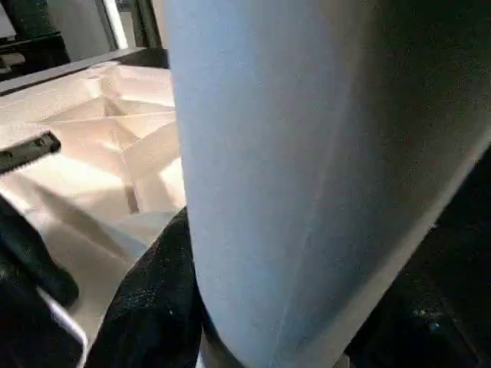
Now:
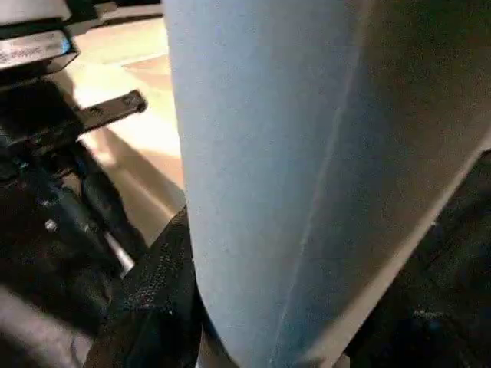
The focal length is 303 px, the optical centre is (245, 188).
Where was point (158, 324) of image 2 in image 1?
on the gripper
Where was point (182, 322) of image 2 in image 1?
on the gripper
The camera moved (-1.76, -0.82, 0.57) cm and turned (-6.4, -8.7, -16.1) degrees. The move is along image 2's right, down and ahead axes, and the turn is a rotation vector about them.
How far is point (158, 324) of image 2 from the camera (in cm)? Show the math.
In image 1: it moves with the camera, so can't triangulate
Estimated depth ≈ 6.6 cm
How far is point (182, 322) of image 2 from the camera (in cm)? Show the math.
In image 1: it moves with the camera, so can't triangulate
Estimated depth ≈ 6.9 cm
